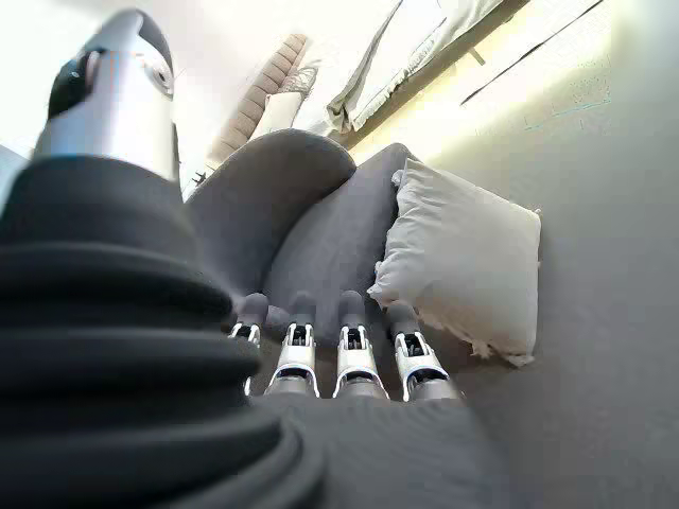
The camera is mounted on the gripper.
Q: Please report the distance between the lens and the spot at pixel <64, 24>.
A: 92.1 centimetres
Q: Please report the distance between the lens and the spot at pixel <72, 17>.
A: 92.7 centimetres
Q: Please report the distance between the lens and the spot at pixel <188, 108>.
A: 122.2 centimetres
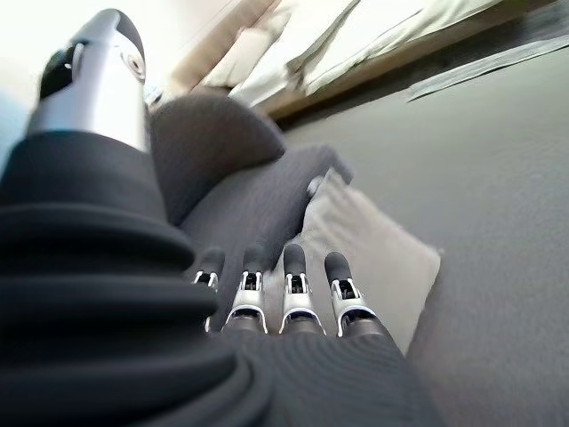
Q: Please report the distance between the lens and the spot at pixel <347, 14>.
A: 132.7 centimetres
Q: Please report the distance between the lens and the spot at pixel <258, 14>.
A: 273.0 centimetres
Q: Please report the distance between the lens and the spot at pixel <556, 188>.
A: 64.9 centimetres
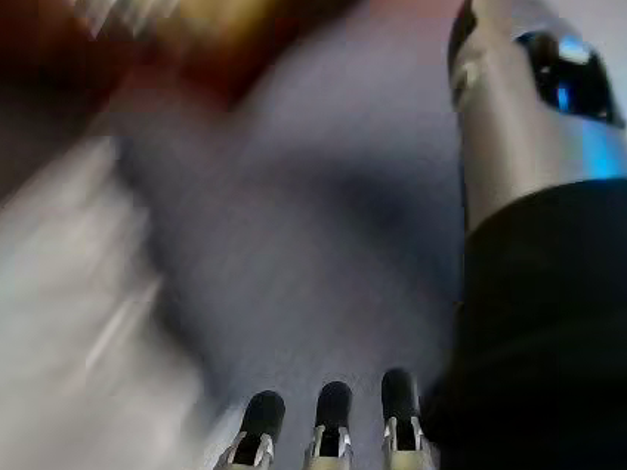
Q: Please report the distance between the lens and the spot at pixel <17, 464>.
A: 40.6 centimetres
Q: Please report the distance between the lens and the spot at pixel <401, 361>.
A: 62.2 centimetres
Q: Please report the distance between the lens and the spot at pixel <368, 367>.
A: 56.7 centimetres
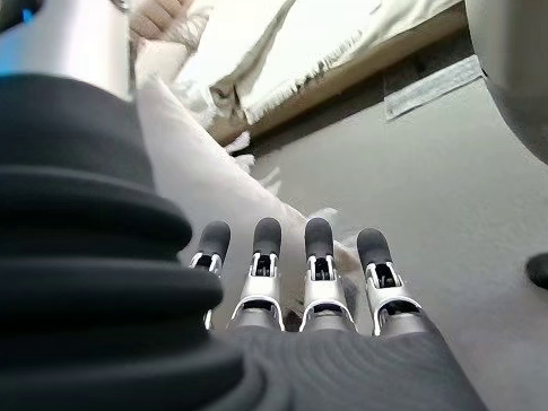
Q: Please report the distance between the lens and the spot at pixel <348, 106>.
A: 129.2 centimetres
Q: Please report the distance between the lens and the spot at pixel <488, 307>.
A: 64.8 centimetres
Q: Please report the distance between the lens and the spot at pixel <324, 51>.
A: 106.9 centimetres
